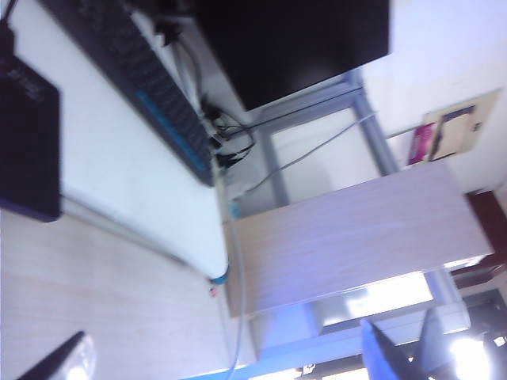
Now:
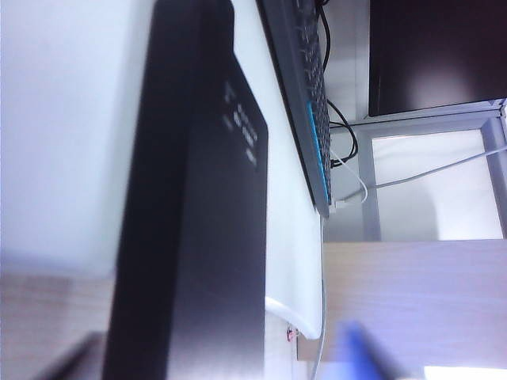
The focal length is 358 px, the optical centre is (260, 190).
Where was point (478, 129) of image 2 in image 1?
[348, 107]
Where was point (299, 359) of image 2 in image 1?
[232, 316]
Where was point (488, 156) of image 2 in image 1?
[360, 124]
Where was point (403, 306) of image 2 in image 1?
[306, 250]
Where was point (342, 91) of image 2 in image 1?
[227, 99]
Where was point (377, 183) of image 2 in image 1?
[280, 166]
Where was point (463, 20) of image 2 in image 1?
[269, 22]
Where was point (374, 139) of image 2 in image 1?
[272, 134]
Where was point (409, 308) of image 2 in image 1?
[310, 250]
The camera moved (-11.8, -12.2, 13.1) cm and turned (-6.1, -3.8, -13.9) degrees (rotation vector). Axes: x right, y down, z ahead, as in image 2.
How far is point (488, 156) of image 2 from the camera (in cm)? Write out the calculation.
Same point in image 1: (360, 124)
Lens distortion: small
Without the rotation = (360, 124) rotated by (6.1, 3.8, 13.9) degrees = (407, 112)
Parallax in x = 407 - 488 = -81 px
Pixels from centre = 407 - 260 = 147 px
Depth = (focal length * move right - pixels from centre * move ahead) / parallax = (358 * (-11.8) - 147 * 13.1) / (-81) = (-4224.4 - 1925.7) / (-81) = -6150.1 / (-81) = 75.9 cm
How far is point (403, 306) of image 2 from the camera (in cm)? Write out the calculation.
Same point in image 1: (306, 250)
Lens distortion: small
Without the rotation = (306, 250) rotated by (6.1, 3.8, 13.9) degrees = (318, 224)
Parallax in x = 318 - 403 = -85 px
Pixels from centre = 318 - 260 = 58 px
Depth = (focal length * move right - pixels from centre * move ahead) / parallax = (358 * (-11.8) - 58 * 13.1) / (-85) = (-4224.4 - 759.8) / (-85) = -4984.2 / (-85) = 58.6 cm
